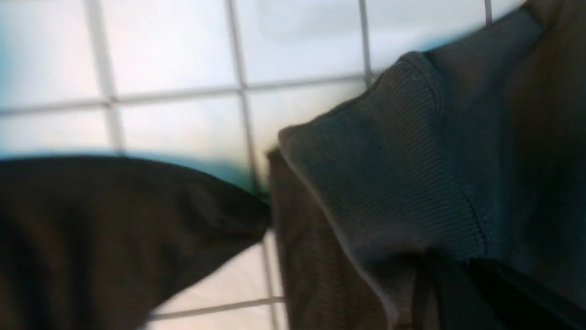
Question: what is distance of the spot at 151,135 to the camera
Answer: Approx. 0.163 m.

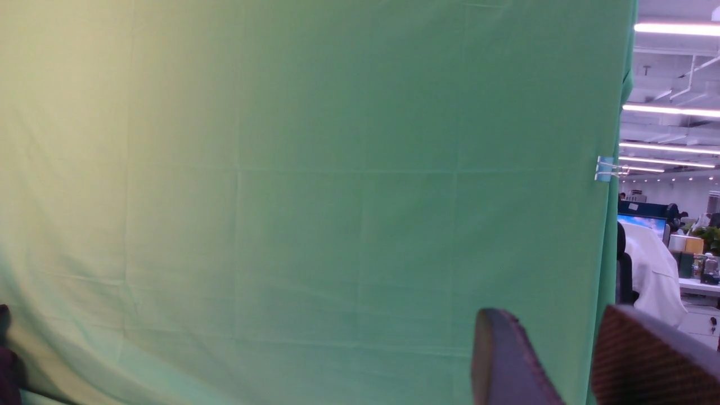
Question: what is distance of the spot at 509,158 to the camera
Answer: Approx. 0.663 m.

